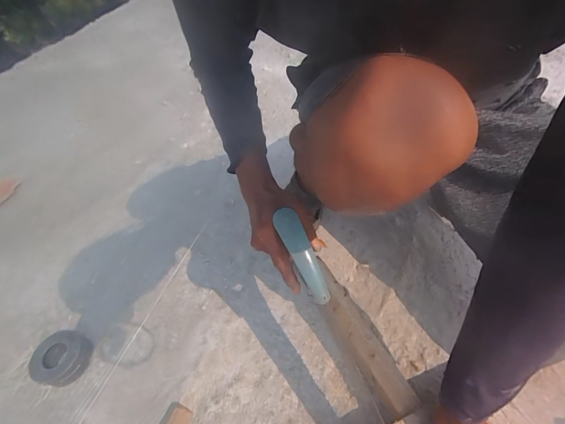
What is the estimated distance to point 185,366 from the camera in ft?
1.730

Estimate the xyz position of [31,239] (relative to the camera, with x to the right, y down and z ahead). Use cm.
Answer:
(-62.9, 6.8, 73.6)

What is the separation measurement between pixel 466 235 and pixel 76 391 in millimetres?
720

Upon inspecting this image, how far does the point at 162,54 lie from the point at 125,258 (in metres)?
0.985

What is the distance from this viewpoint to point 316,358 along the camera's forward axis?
1.710 feet

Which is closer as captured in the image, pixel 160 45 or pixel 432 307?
pixel 432 307

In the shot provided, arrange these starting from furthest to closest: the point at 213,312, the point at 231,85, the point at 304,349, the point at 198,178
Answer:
the point at 198,178
the point at 213,312
the point at 304,349
the point at 231,85

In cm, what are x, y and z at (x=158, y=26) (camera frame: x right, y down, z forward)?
(-54.1, -80.9, 128.2)

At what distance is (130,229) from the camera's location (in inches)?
29.18

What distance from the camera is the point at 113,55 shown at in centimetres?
109.7

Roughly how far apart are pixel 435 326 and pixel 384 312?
9.3 cm

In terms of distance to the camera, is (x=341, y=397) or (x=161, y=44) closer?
(x=341, y=397)

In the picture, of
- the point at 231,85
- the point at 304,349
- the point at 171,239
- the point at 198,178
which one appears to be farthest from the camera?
the point at 198,178

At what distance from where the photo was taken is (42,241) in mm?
723

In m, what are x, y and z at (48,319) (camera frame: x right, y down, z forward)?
(-0.505, 0.232, 0.634)

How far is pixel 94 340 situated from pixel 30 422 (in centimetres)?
14.6

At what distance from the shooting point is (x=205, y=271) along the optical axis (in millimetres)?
648

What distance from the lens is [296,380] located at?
0.510 m

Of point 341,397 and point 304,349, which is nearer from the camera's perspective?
point 341,397

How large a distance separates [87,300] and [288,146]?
68.8 cm

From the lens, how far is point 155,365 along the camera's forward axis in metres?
0.535

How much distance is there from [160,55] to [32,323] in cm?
109.8

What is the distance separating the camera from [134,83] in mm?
1125
